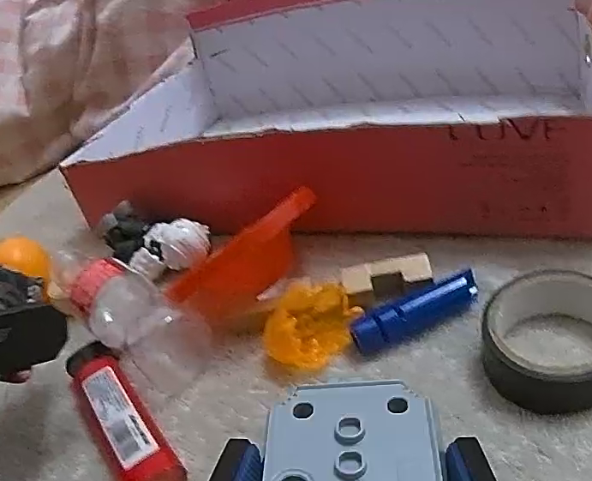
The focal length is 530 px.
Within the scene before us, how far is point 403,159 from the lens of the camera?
198 millimetres

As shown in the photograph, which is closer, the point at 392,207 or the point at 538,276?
the point at 538,276

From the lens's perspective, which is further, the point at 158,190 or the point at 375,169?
the point at 158,190

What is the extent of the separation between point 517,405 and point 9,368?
0.153m

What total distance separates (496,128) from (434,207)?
0.141 ft

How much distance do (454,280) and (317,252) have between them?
7.0 centimetres

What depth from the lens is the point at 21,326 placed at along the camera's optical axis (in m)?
0.147

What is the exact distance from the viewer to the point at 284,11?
1.131 feet

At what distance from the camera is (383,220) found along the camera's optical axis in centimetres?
21.9

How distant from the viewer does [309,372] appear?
170 mm

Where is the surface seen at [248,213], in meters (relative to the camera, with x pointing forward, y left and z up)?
(0.243, 0.022, 0.013)

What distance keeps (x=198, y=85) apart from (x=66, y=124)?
6.56 inches

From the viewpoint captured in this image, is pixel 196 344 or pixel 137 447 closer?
pixel 137 447

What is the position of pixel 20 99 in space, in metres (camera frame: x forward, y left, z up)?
(0.448, 0.267, 0.143)

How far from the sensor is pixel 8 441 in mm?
176

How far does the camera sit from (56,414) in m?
0.183

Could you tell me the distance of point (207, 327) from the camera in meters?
0.184
